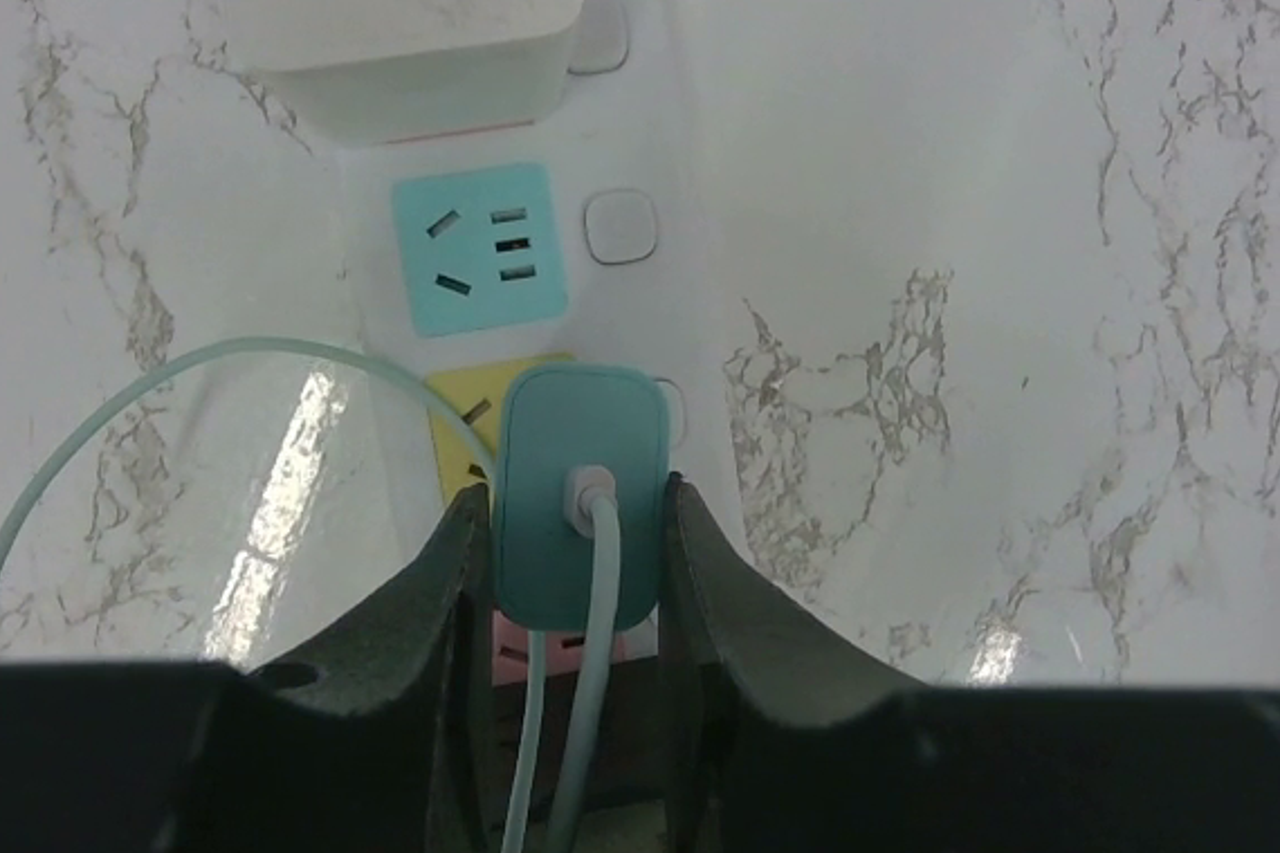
Q: Out of the free teal socket near x=479, y=245 and the teal plug near x=569, y=414, which one is the farther away? Use a full sentence.
A: Between the teal plug near x=569, y=414 and the free teal socket near x=479, y=245, the one that lies farther from the camera is the free teal socket.
Q: From the white power strip near x=650, y=317, how far is the teal plug near x=569, y=414 (cm)? No need to be exact. Use a full sentence.
A: The estimated distance from the teal plug near x=569, y=414 to the white power strip near x=650, y=317 is 9 centimeters.
Q: Is the free teal socket near x=479, y=245 small enough across to fit a 2 centimeters opening? True or false?
A: false
Q: What distance separates the white power strip near x=650, y=317 from the camera (cm)? No need to be exact. Use a full sentence.
A: Along the camera's viewing axis, the white power strip near x=650, y=317 is 23 centimeters out.
